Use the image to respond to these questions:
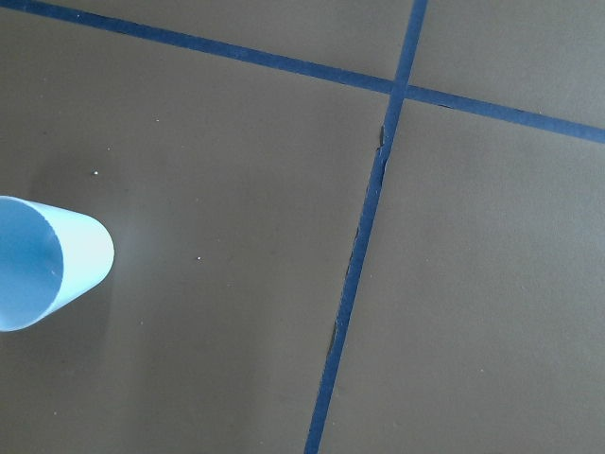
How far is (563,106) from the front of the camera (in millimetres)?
316

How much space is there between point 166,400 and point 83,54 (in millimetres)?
266

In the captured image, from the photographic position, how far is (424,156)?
31.9 cm

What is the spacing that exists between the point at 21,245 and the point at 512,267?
0.35 meters

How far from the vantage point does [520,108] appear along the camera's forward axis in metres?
0.32

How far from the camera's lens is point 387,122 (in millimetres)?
319

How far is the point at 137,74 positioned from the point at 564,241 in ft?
1.10

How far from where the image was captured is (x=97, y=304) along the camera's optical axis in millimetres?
329

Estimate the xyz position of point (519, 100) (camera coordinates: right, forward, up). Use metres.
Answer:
(0.156, 0.316, 0.090)

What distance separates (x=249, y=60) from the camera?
0.32 m

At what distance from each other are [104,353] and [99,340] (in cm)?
1.1

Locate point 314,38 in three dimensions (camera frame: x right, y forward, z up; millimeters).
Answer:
(8, 319, 137)

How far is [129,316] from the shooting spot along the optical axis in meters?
0.33

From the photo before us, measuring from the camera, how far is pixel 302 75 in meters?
0.32

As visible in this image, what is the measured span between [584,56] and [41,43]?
399 millimetres

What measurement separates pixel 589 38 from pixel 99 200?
0.38 metres

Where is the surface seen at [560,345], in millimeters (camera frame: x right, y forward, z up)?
(189, 321, -88)

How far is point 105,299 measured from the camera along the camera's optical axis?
0.33 meters
